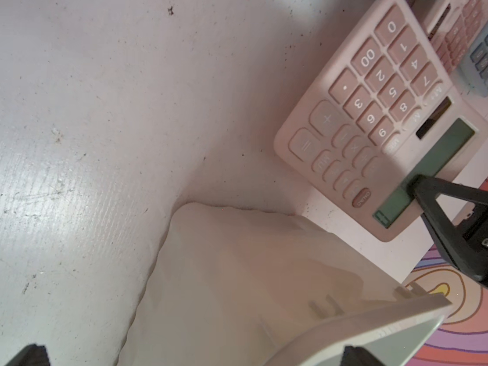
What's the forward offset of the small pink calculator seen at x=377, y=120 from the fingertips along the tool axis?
16.1 cm
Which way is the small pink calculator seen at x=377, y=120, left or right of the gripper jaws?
Right
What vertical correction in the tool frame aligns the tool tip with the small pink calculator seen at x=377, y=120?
3.6 cm up
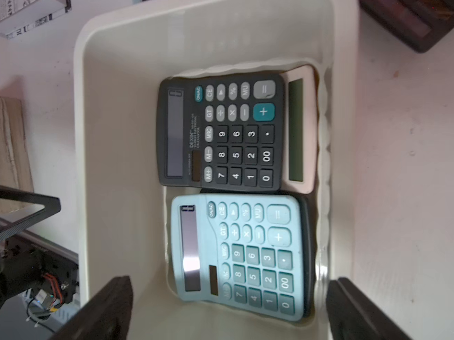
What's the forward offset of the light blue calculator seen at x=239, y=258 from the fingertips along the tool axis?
12.1 cm
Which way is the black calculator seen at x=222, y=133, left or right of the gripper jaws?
Left
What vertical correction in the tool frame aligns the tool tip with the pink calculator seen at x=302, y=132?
0.4 cm up
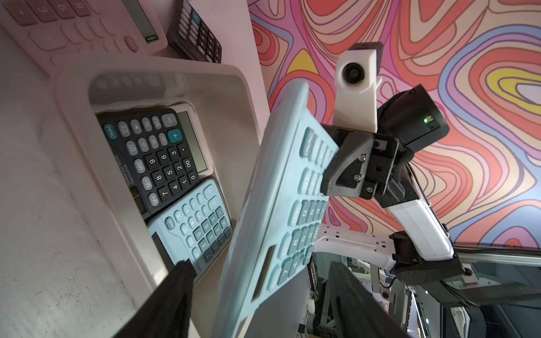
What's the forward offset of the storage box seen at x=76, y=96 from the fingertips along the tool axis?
5.2 cm
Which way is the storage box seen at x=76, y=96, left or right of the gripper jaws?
Left
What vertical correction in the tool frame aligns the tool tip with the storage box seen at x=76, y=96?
7.3 cm up
